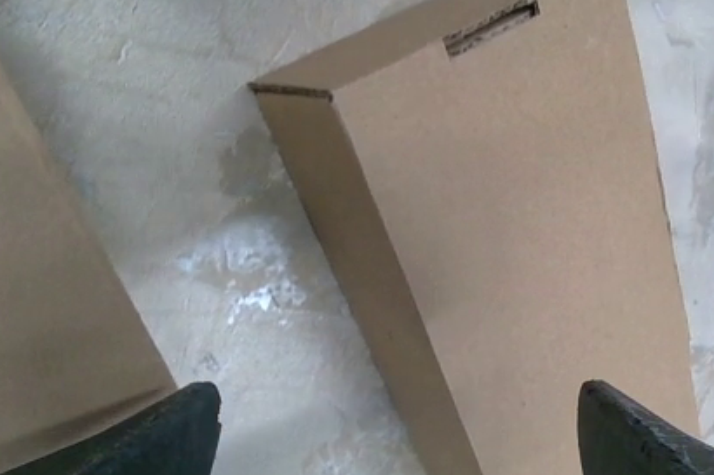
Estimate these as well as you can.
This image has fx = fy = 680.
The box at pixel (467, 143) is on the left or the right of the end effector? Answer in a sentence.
For alignment with the box at pixel (467, 143), the direction of travel is right.
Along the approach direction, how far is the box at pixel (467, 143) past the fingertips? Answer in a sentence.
The approach-axis offset between the TCP and the box at pixel (467, 143) is 58 mm.
